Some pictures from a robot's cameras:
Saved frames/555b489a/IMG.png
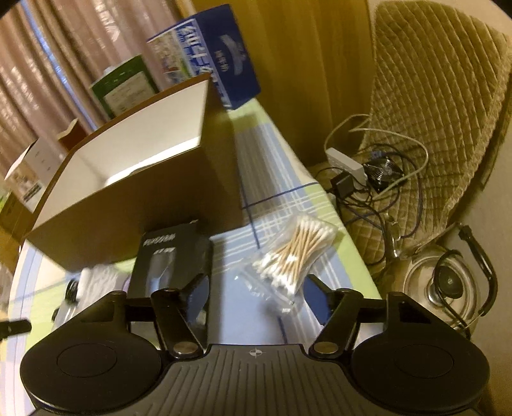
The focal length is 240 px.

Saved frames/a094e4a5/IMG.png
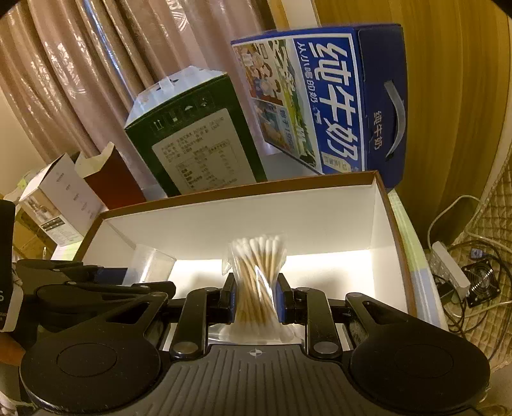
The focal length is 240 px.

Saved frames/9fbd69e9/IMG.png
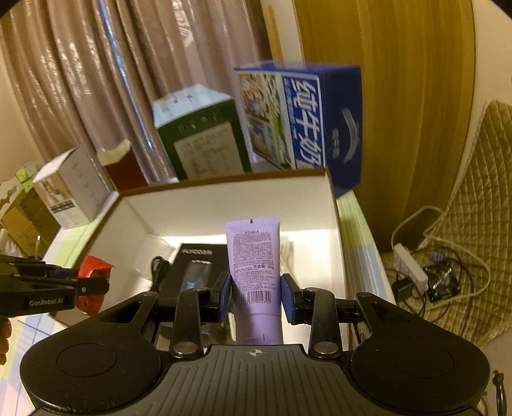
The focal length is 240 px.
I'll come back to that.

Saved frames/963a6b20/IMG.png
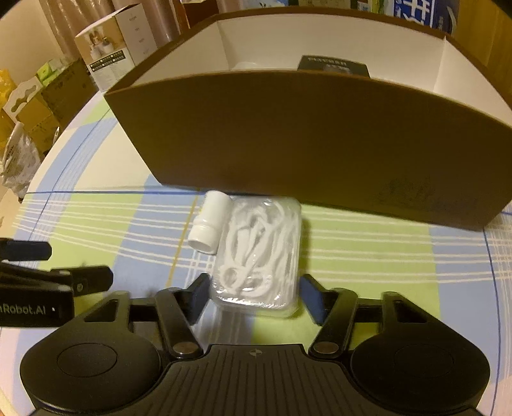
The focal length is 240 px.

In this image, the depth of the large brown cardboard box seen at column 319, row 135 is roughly 13.5 centimeters.
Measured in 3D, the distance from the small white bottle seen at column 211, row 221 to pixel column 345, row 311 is 13.0 centimeters.
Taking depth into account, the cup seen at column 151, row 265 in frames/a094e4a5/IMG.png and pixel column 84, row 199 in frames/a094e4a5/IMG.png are 42.6 centimeters apart.
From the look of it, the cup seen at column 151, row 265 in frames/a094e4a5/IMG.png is 22.7 centimeters from the camera.
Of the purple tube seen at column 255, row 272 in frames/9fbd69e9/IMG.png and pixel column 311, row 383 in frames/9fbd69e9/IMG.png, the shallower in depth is pixel column 311, row 383 in frames/9fbd69e9/IMG.png.
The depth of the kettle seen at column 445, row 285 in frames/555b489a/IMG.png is 25.0 centimeters.
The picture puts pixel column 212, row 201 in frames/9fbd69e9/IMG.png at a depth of 35.5 centimeters.
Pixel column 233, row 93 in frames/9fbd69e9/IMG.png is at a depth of 117.5 centimeters.
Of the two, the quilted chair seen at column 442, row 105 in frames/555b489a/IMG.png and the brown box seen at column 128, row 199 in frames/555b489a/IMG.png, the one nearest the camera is the brown box.
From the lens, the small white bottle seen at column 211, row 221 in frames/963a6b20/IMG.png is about 18.5 centimeters away.
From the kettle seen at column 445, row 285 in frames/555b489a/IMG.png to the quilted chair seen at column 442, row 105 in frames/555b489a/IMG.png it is 40.1 centimeters.
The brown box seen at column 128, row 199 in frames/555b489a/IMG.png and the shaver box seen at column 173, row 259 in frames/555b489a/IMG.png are 7.8 centimeters apart.
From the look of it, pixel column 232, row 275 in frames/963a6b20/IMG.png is 15.8 centimeters from the camera.
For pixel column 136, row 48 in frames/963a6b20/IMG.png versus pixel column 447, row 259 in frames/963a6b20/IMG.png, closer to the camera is pixel column 447, row 259 in frames/963a6b20/IMG.png.
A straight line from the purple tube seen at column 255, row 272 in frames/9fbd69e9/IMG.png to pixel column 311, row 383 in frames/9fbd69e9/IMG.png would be 9.6 centimeters long.
